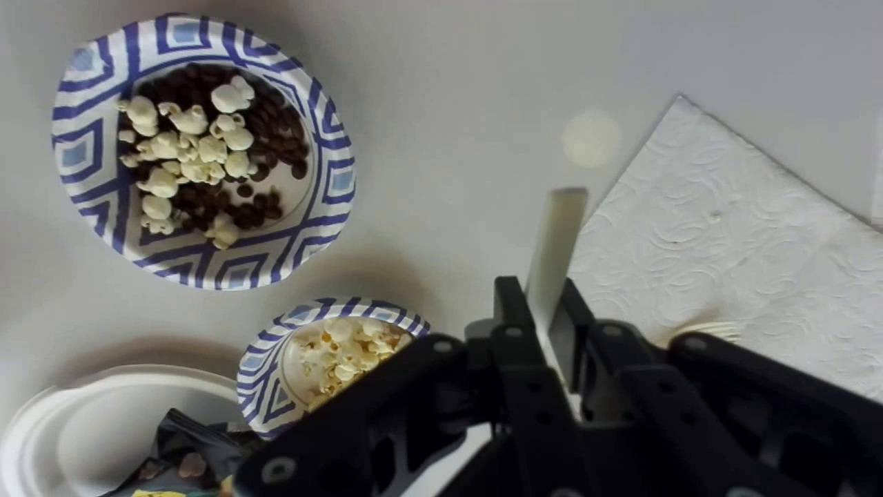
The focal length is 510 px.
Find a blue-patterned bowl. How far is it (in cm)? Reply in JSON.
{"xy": [154, 45], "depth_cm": 24.6}
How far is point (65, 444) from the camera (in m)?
0.380
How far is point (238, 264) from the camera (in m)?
0.311
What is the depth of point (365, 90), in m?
0.293
